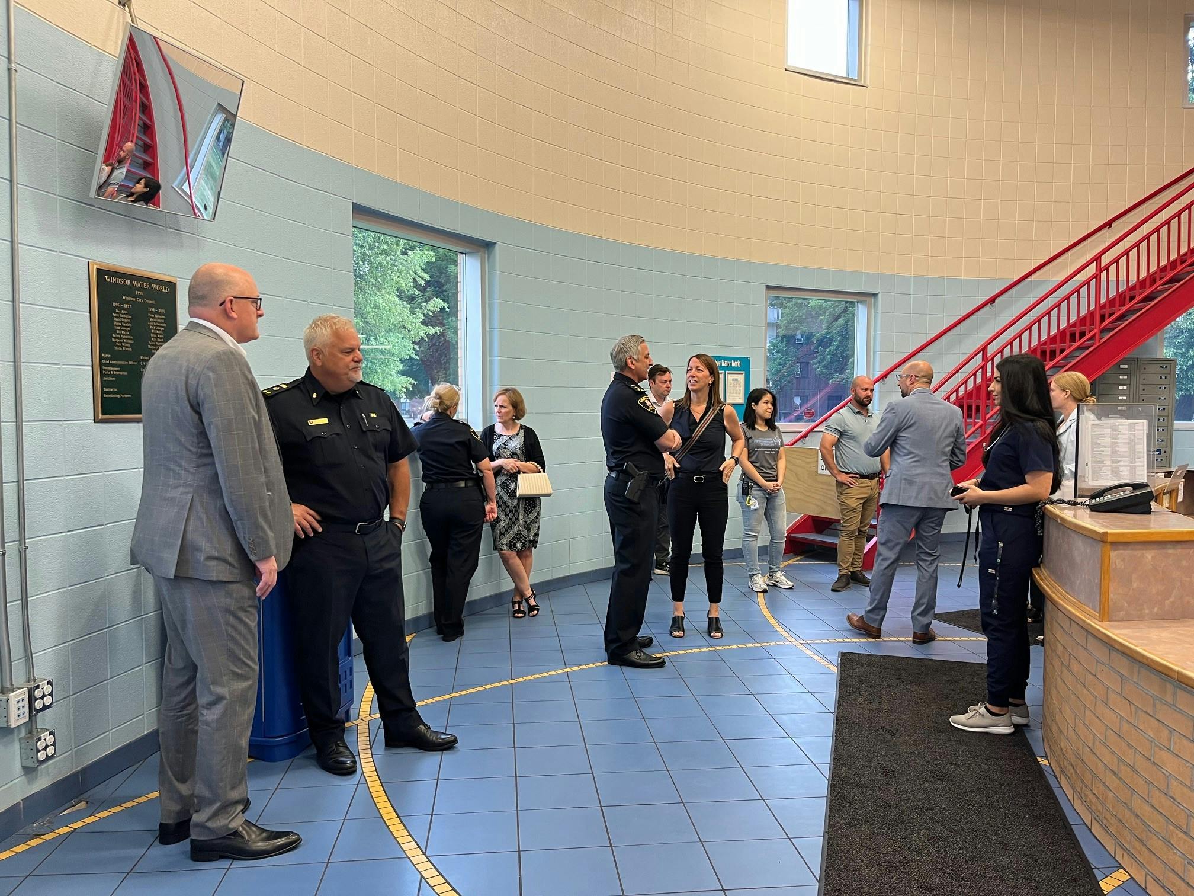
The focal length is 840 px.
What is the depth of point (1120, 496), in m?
3.492
